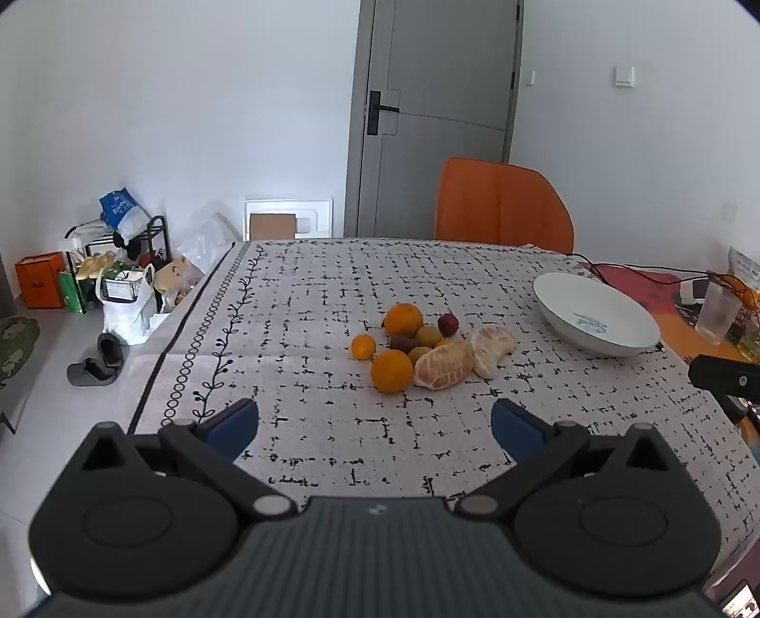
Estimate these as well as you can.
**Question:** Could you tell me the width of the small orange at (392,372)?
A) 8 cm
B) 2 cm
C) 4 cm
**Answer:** C

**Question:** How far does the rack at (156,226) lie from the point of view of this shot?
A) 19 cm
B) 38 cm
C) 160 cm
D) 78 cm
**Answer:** C

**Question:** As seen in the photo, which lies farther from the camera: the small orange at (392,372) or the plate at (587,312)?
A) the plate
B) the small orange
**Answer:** A

